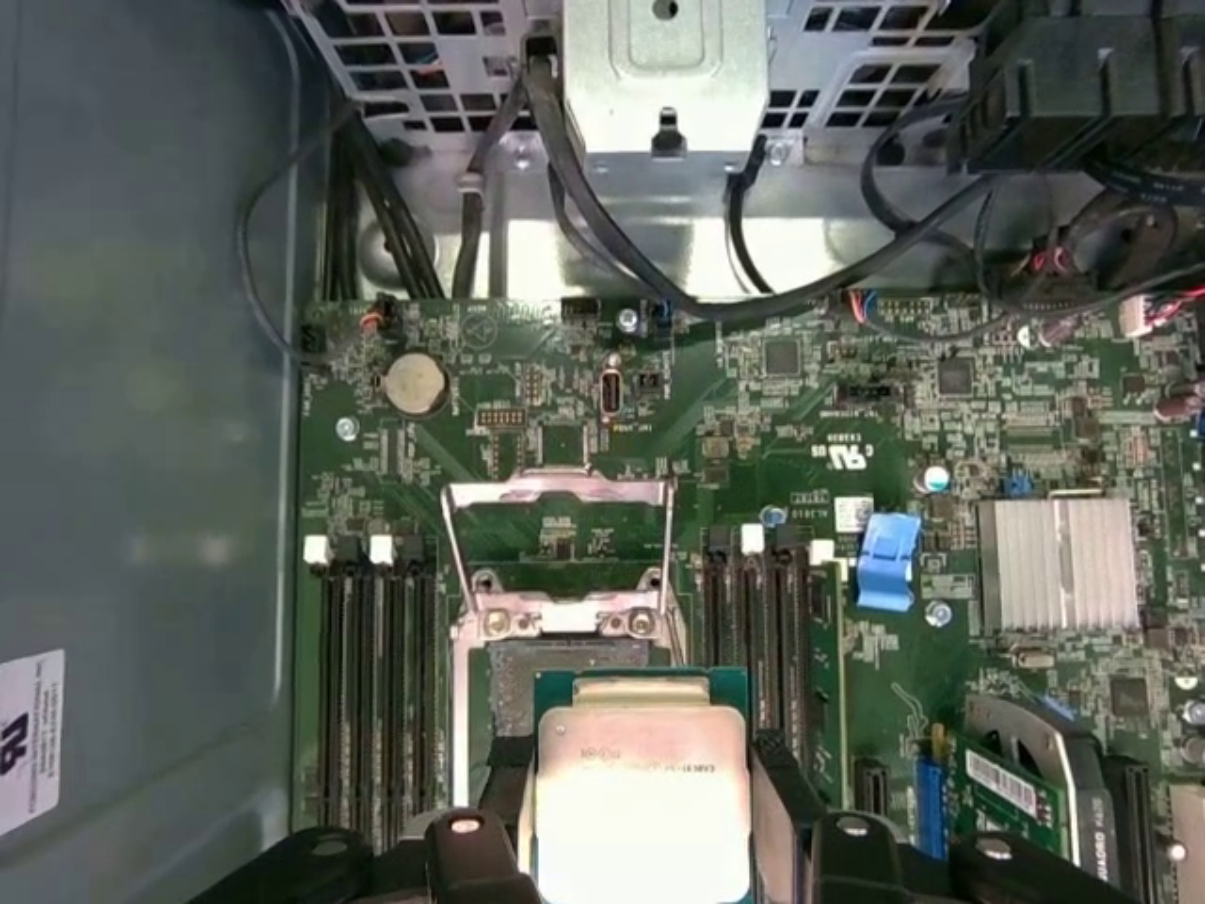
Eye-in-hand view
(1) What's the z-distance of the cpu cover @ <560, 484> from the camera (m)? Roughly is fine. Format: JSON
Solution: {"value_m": 0.24}
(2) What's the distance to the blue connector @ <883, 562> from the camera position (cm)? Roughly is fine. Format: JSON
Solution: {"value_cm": 24}
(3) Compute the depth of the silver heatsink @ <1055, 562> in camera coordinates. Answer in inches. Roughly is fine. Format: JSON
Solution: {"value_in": 9}
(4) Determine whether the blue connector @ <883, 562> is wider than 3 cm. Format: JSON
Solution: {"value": false}
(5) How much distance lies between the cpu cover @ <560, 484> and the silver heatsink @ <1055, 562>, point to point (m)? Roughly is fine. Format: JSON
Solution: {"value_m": 0.16}
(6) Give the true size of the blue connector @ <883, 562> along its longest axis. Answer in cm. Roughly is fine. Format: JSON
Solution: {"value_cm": 3}
